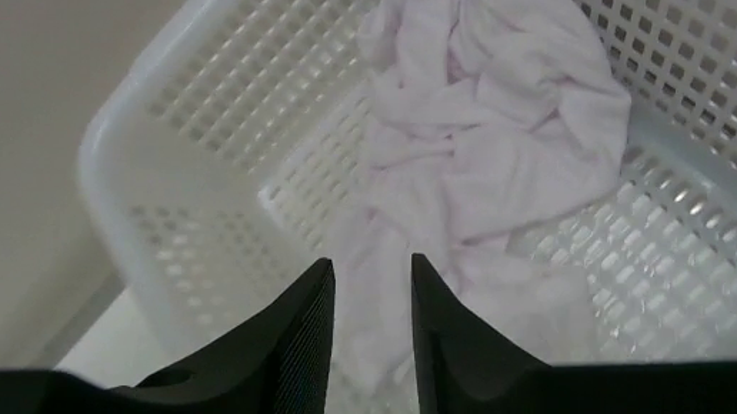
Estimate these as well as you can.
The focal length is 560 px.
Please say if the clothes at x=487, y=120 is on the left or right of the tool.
Right.
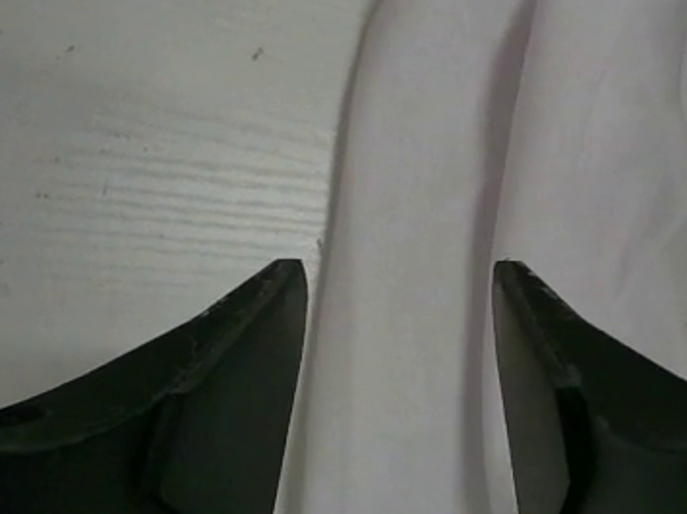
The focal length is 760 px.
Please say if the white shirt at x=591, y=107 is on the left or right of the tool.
Right.
